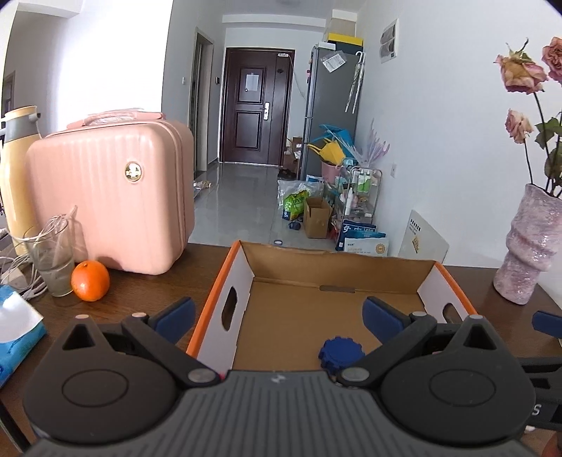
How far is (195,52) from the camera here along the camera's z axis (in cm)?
271.6

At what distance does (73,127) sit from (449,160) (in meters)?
1.323

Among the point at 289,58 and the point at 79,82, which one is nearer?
the point at 79,82

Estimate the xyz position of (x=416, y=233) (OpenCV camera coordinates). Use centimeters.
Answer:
(71.2, -0.1, 124.8)

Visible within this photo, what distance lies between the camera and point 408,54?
128.2 centimetres

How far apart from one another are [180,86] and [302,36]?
2412mm

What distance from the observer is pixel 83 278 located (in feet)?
0.953

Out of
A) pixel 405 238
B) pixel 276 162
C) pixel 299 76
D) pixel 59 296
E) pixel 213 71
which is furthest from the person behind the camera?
pixel 276 162

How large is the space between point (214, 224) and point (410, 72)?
2.006 meters

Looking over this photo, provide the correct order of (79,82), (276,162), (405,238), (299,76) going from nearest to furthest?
(405,238) → (79,82) → (299,76) → (276,162)

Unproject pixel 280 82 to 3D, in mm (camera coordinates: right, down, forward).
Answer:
(14, -2528, 3873)

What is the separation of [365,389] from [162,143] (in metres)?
0.332

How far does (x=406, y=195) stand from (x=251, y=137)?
3.455 meters

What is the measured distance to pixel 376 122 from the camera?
198.8cm

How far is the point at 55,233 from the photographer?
0.976ft

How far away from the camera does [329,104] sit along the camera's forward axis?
2537 millimetres

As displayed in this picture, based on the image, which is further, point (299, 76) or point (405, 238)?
point (299, 76)

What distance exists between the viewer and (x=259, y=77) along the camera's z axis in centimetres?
384.0

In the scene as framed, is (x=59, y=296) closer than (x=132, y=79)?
Yes

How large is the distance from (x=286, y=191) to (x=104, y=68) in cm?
242.6

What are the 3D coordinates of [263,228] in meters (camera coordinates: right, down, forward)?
(-0.149, -0.049, 2.337)

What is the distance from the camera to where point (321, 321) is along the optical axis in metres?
0.343

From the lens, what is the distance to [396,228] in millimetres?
1525
